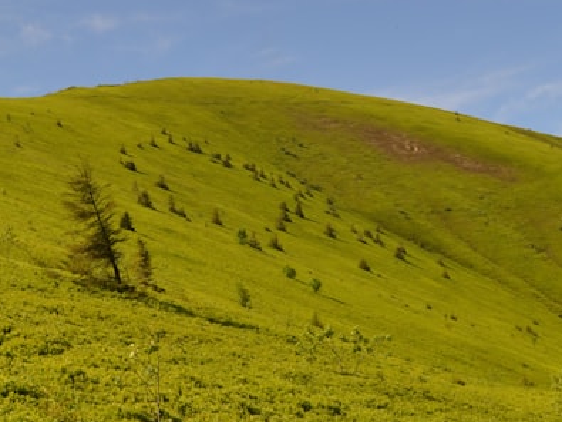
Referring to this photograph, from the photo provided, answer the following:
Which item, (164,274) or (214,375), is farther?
(164,274)

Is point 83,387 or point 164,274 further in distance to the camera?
point 164,274

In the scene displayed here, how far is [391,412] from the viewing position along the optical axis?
1159 inches

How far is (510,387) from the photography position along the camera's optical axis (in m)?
46.9

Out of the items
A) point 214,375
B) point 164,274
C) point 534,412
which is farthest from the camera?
point 164,274

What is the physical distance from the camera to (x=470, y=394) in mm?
37469

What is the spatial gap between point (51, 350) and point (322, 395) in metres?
11.4

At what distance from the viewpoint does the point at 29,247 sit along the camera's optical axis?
43784 millimetres

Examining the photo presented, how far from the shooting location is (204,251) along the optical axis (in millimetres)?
60149

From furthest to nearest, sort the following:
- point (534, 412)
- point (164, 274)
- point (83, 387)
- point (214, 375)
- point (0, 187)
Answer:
point (0, 187) → point (164, 274) → point (534, 412) → point (214, 375) → point (83, 387)

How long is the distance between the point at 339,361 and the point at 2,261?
19.4 m

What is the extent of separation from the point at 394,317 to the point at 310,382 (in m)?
30.6

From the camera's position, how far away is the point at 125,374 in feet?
83.1

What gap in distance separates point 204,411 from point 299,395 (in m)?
5.59

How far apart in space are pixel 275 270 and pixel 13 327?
37845mm

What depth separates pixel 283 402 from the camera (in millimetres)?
27209

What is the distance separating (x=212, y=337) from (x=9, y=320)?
34.5ft

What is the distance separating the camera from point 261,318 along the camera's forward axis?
4346cm

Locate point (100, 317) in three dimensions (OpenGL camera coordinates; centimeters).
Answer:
(-865, -513, -3220)

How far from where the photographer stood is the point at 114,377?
24.6 meters

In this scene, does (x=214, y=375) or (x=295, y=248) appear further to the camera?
(x=295, y=248)

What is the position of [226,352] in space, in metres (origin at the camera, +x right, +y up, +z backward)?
(-2.63, -6.92, -32.58)

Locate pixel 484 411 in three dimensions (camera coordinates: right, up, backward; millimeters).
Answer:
(10302, -10196, -33999)
